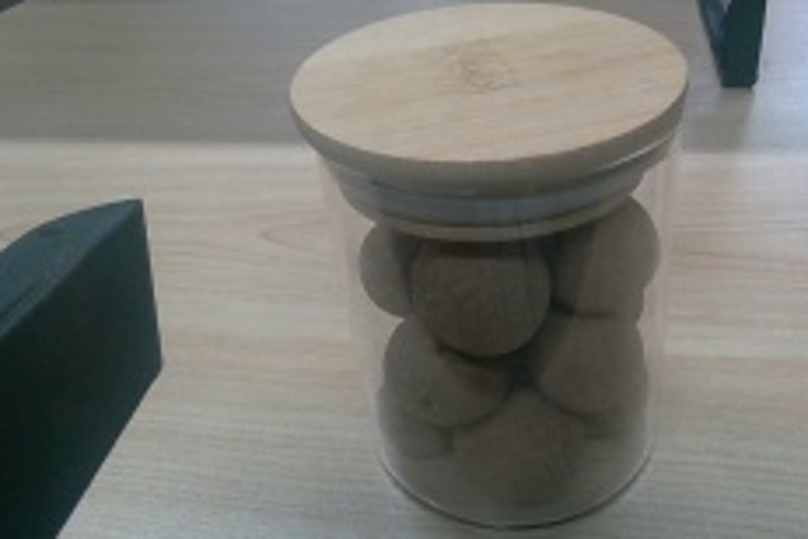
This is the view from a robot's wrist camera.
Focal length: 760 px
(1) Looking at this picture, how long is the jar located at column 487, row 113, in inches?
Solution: 4.5in
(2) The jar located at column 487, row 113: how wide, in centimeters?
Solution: 6.5cm
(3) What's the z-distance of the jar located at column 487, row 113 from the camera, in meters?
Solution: 0.138m
